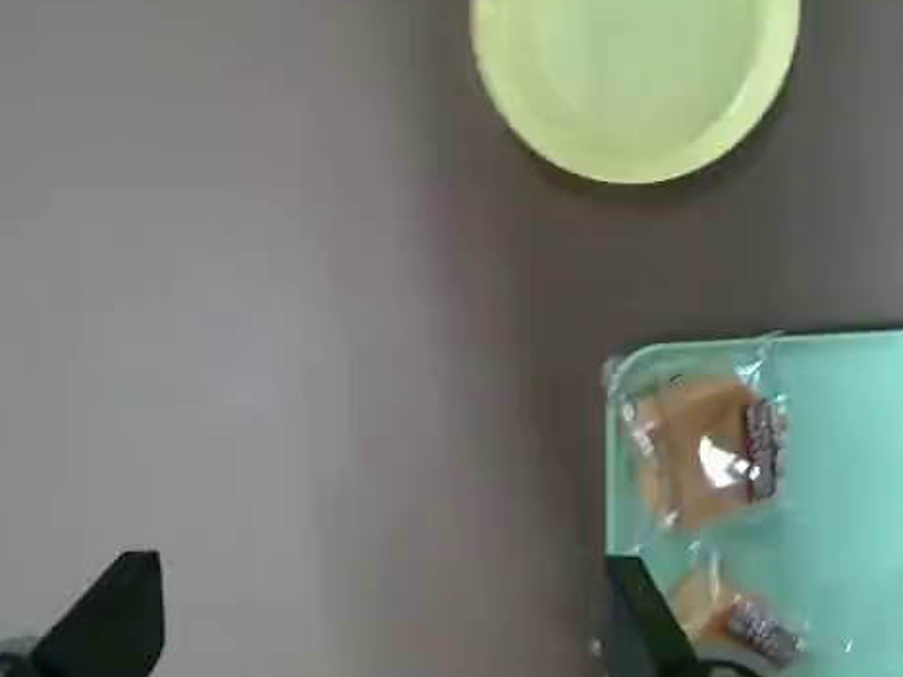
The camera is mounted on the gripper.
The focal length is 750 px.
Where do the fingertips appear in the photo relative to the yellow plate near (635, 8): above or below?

below

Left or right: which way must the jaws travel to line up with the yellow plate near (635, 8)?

right

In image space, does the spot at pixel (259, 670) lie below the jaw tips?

yes

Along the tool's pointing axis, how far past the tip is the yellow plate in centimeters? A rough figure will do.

30

